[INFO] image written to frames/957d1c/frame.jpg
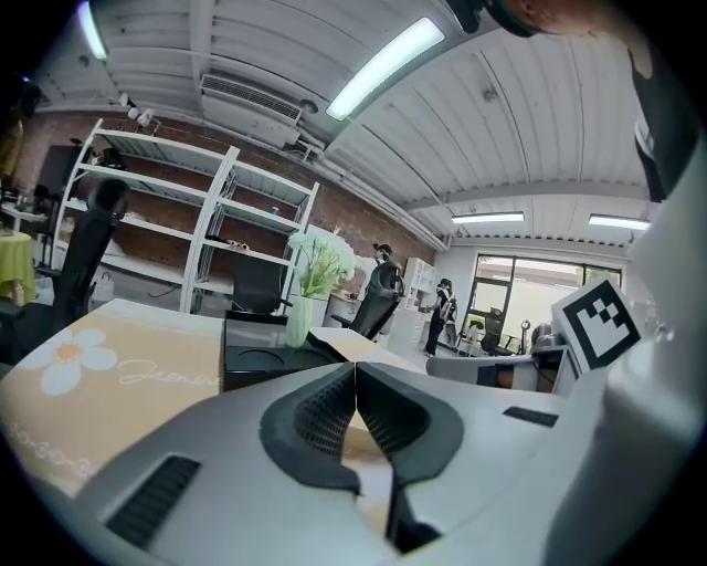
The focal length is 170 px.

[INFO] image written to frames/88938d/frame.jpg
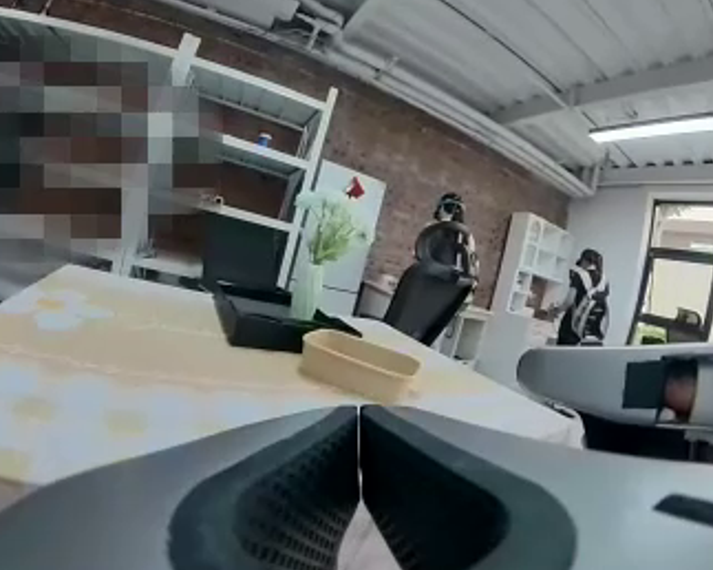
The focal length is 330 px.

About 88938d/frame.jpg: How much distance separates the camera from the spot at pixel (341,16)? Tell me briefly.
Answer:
Roughly 209 cm from the viewpoint.
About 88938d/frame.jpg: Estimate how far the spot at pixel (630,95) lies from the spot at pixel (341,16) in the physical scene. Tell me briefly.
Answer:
About 238 cm.
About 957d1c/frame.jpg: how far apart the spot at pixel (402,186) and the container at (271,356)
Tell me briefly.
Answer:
About 323 cm.
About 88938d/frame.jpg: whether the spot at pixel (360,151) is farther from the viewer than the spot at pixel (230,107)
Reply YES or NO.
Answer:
YES
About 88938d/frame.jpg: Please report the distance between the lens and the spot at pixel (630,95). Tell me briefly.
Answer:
Estimated at 191 cm.
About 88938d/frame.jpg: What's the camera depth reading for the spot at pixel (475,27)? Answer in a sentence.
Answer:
It's about 203 cm away.
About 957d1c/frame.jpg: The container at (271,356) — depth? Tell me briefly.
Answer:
28 cm, roughly.
